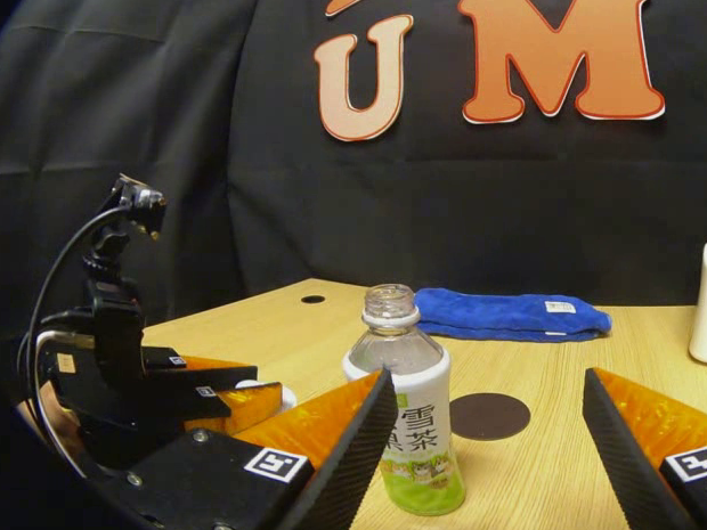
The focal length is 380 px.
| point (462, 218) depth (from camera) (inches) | 26.2 |
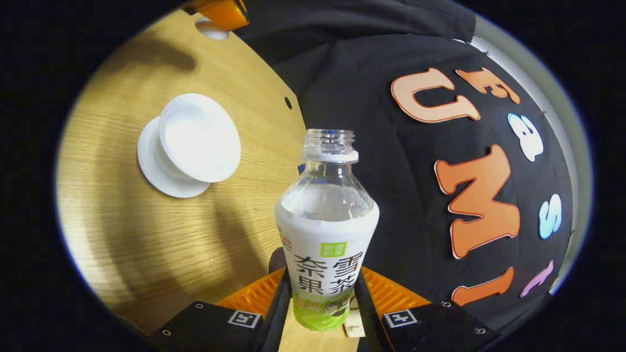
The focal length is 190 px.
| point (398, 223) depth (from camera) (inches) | 19.9 |
